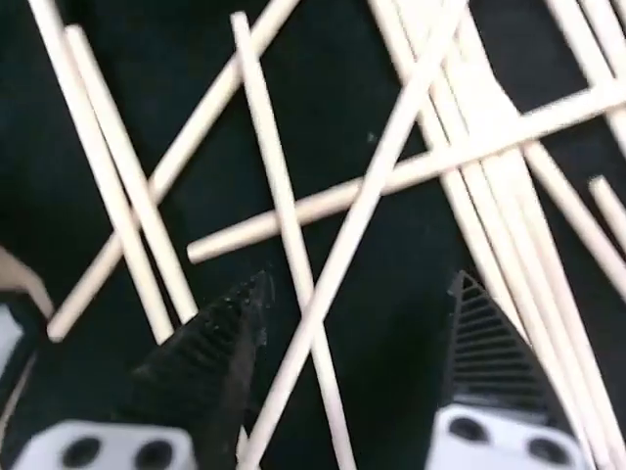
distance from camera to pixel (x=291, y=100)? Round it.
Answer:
13cm
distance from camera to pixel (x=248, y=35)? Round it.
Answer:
13cm
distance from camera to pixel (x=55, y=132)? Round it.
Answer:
13cm
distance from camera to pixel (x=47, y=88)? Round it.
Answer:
13cm
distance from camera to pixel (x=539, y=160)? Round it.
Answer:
13cm
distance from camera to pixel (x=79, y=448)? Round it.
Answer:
7cm
